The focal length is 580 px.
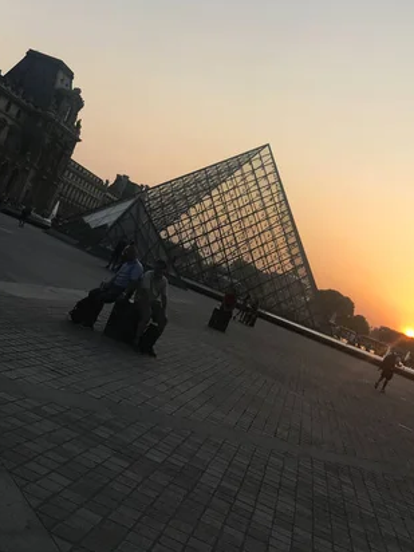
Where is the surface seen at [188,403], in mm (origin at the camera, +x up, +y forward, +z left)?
(-1646, 7354, 241)

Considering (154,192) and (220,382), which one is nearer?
(220,382)

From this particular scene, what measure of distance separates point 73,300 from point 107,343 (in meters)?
3.39

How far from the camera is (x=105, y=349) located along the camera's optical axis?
28.9 feet

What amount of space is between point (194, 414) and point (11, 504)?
379 centimetres

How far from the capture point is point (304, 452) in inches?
283

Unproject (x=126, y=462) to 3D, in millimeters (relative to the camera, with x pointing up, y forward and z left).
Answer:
(-1508, 4597, 648)

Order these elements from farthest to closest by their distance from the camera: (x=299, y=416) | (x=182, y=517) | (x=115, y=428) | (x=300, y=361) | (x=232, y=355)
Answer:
(x=300, y=361) > (x=232, y=355) > (x=299, y=416) > (x=115, y=428) > (x=182, y=517)

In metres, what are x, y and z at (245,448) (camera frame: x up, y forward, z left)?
(-1.93, 6.39, -0.43)

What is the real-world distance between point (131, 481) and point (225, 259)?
4372cm

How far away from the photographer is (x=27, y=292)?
11.1m

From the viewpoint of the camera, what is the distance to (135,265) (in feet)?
32.4

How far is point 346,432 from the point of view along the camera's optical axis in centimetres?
952

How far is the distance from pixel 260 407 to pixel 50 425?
4690 mm

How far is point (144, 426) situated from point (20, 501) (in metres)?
2.39

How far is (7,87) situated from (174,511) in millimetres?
73470

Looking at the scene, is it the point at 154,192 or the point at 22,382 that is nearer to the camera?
the point at 22,382

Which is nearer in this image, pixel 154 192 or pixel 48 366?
pixel 48 366

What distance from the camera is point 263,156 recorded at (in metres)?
51.5

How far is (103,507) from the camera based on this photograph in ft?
12.2

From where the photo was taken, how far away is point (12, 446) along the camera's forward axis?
410 cm

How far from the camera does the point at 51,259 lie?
2057 cm

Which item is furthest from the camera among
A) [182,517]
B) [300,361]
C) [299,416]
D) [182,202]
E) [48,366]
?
[182,202]
